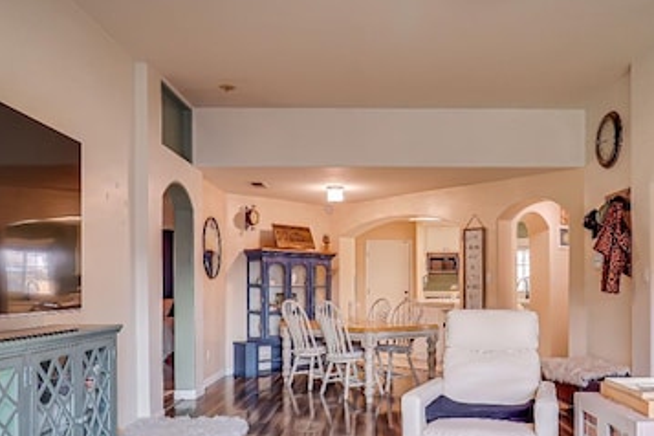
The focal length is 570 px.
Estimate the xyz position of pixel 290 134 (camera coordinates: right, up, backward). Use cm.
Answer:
(-34, 83, -611)

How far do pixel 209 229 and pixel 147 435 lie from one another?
308 cm

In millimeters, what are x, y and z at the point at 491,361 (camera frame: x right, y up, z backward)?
(994, -865, -3271)

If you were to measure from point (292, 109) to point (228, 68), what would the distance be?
43.9 inches

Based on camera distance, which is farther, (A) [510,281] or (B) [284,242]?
(B) [284,242]

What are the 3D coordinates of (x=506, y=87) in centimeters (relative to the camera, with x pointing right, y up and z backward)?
(166, 119, -522)

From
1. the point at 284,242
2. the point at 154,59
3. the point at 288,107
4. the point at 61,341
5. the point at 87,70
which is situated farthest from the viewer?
the point at 284,242

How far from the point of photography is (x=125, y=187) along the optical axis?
464cm

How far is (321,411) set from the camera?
5122 mm

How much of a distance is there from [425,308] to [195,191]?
421 centimetres

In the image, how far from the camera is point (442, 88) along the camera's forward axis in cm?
535

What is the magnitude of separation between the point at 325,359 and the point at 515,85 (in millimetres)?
3598

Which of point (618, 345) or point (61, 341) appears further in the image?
point (618, 345)

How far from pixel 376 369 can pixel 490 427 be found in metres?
3.50

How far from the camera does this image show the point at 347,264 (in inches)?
370

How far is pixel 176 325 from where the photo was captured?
6174 mm

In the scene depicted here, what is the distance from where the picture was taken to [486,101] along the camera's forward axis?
223 inches

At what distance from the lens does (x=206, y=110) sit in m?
6.22

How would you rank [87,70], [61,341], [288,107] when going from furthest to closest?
[288,107] > [87,70] > [61,341]

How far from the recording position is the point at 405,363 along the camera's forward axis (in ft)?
27.4

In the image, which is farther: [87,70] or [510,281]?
[510,281]

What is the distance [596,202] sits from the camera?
5321mm

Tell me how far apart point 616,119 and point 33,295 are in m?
4.62
